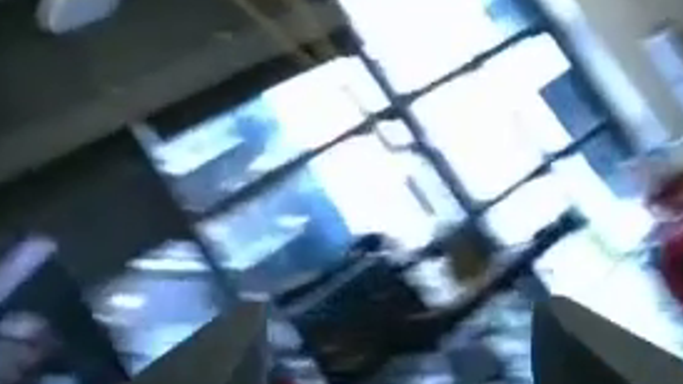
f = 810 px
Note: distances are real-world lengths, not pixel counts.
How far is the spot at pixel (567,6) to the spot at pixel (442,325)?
The distance of the spot at pixel (567,6) from the spot at pixel (442,325) is about 2.43 m.
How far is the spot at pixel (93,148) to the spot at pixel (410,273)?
The distance of the spot at pixel (93,148) from the spot at pixel (410,273) is about 1.59 m.
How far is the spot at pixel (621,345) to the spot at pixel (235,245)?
The distance of the spot at pixel (621,345) from the spot at pixel (235,245) is about 3.64 m.
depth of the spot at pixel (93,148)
The camera is separated from the spot at pixel (93,148) by 3.57 m.
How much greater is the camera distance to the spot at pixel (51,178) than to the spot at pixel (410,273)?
Relative to the camera, the spot at pixel (51,178) is deeper than the spot at pixel (410,273) by 0.59 m.
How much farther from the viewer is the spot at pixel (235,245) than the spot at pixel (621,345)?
The range offset of the spot at pixel (235,245) beyond the spot at pixel (621,345) is 3.60 m.
